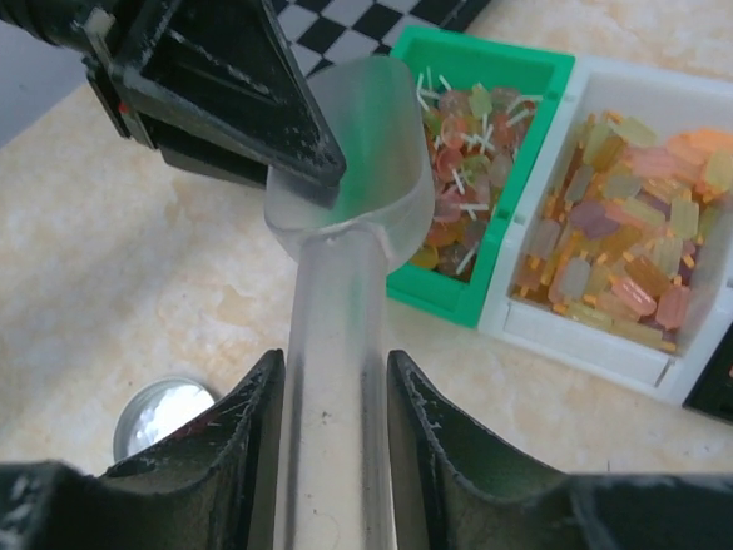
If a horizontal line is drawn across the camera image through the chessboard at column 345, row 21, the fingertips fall below it.
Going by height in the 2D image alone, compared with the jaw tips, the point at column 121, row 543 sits lower.
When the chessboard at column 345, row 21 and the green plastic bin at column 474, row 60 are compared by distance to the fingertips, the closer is the green plastic bin.
